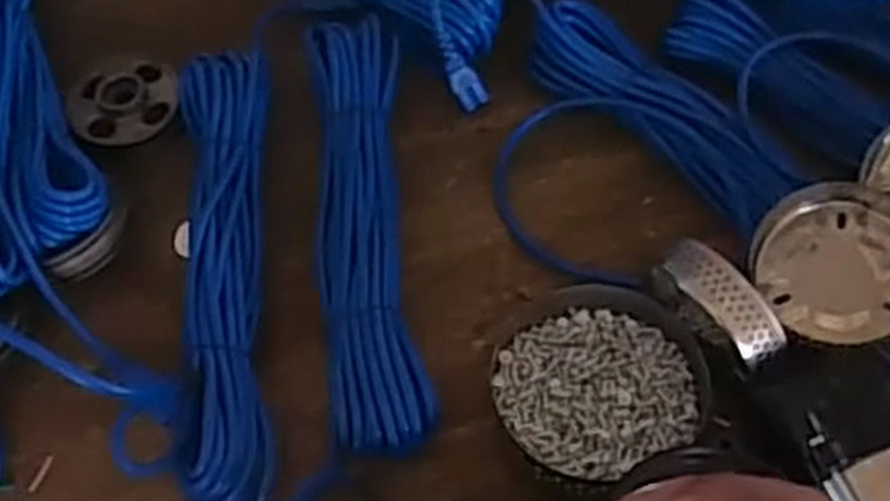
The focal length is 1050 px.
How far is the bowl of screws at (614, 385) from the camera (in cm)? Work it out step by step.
Edges: (489, 391), (712, 391)
True size ≈ 14.3 cm
Size in the image = 712 − 489 = 223 px
Depth = focal length × true size / size in the image = 1050 × 14.3 / 223 = 67.3 cm
